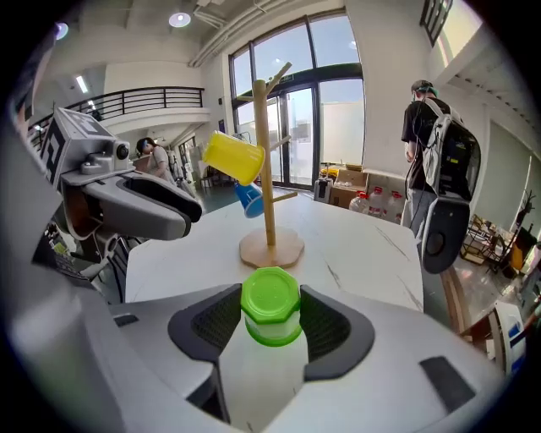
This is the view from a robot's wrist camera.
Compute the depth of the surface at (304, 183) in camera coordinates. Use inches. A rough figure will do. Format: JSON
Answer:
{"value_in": 118}
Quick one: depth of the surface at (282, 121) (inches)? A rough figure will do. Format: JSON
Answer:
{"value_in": 100}
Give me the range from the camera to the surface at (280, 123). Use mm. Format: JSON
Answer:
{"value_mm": 2602}
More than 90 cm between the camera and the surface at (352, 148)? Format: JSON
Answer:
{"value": true}
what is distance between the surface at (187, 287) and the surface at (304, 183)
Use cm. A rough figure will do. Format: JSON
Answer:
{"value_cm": 312}
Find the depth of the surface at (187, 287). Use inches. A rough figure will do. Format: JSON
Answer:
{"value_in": 8}
